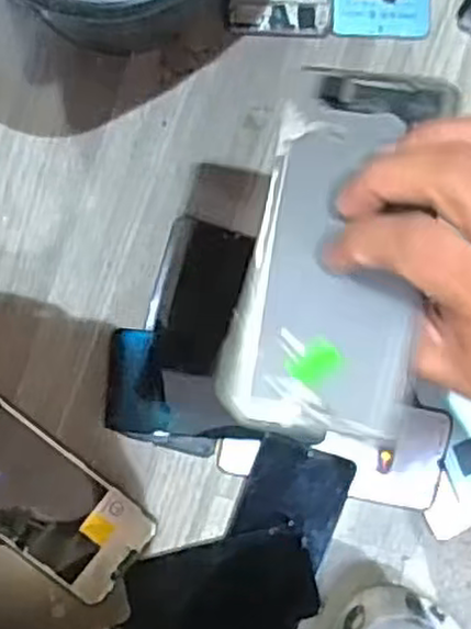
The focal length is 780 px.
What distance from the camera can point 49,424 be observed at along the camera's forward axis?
0.51m

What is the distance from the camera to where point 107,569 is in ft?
1.68

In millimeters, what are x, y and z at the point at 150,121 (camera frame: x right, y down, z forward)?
(-58, -129, 538)

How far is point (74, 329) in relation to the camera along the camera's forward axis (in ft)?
1.71

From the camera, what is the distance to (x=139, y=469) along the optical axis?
0.53m

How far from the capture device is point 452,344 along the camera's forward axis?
1.046 feet

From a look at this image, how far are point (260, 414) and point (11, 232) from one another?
0.899 ft

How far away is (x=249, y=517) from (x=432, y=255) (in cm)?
30.3

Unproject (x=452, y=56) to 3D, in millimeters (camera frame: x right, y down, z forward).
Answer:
(153, -181, 579)

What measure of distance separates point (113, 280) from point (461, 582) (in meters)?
0.33

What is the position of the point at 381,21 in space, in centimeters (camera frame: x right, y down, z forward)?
(10.0, -20.2, 56.8)

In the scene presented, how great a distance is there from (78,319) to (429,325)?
272 mm

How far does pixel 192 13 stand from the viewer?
1.759ft

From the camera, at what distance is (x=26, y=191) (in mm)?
520

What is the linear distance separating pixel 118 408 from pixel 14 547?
0.12m

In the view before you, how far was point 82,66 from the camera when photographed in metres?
0.53

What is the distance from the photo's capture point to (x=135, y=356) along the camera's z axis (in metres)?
0.53

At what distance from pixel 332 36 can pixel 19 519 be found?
392 mm
